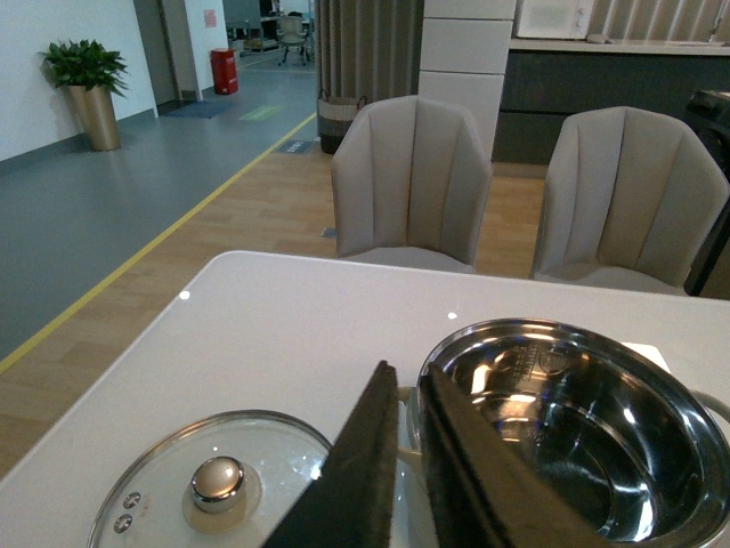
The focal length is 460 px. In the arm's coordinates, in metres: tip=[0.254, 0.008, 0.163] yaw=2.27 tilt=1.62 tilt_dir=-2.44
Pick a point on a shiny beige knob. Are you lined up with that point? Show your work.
Shiny beige knob: pixel (217, 484)
Spot straight below the gripper: (403, 377)
Offset right in the picture ≈ -0.126 m
Offset up in the picture ≈ 0.183 m, ignoring height (the point only appears below the landing spot because of the viewpoint)
Picture right, in the arm's axes = (cos(yaw), sin(yaw)) = (cos(2.27), sin(2.27)) = (-0.644, 0.765)
Picture up, in the arm's axes = (-sin(yaw), cos(yaw)) = (-0.765, -0.644)
Move = offset right * picture right + offset up * picture up = -0.126 * (-0.644, 0.765) + 0.183 * (-0.765, -0.644) = (-0.059, -0.214) m
Goal = tip + move = (0.254, 0.008) + (-0.059, -0.214) = (0.195, -0.206) m
Distance to move = sqrt((-0.059)^2 + (-0.214)^2) = 0.222 m
Lined up (within 0.02 m)? 0.222 >= 0.02, so no
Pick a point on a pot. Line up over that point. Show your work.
Pot: pixel (609, 428)
Spot straight below the gripper: (403, 377)
Offset right in the picture ≈ 0.226 m
Offset up in the picture ≈ 0.230 m, ignoring height (the point only appears below the landing spot because of the viewpoint)
Picture right, in the arm's axes = (cos(yaw), sin(yaw)) = (cos(2.27), sin(2.27)) = (-0.644, 0.765)
Picture up, in the arm's axes = (-sin(yaw), cos(yaw)) = (-0.765, -0.644)
Move = offset right * picture right + offset up * picture up = 0.226 * (-0.644, 0.765) + 0.230 * (-0.765, -0.644) = (-0.321, 0.025) m
Goal = tip + move = (0.254, 0.008) + (-0.321, 0.025) = (-0.067, 0.033) m
Distance to move = sqrt((-0.321)^2 + 0.025^2) = 0.322 m
Lined up to begin with (within 0.02 m)? 0.322 >= 0.02, so no
